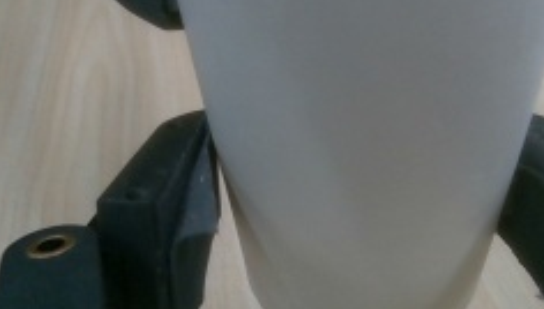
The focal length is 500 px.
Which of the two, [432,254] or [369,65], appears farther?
[432,254]

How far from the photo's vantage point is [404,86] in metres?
0.056

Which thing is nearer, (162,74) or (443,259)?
(443,259)

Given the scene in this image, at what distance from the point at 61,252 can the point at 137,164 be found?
1.8 cm

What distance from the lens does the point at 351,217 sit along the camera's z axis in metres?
0.070

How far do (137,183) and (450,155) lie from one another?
4.3 cm

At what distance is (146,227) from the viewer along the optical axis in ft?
0.223

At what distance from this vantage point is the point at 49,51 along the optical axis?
0.754 feet

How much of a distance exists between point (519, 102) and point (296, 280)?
4.4cm

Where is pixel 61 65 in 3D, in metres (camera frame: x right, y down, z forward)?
(-0.092, -0.039, 0.224)

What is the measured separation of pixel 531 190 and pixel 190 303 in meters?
0.057

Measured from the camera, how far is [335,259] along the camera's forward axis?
7.6 cm

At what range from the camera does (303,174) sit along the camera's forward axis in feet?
0.221

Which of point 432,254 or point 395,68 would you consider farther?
point 432,254

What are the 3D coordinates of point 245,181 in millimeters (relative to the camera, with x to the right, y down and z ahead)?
(-4, 4, 76)

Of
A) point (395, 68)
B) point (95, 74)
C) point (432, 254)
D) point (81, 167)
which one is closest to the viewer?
point (395, 68)

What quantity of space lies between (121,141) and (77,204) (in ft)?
0.102

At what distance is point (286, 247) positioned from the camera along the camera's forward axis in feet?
0.260

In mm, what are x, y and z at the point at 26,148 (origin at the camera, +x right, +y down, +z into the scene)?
(-90, -3, 192)

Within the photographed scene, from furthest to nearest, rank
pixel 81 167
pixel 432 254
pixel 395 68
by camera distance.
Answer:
pixel 81 167, pixel 432 254, pixel 395 68

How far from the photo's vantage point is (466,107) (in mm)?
59

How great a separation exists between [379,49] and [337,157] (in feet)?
0.054

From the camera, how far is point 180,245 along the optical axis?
2.89 inches
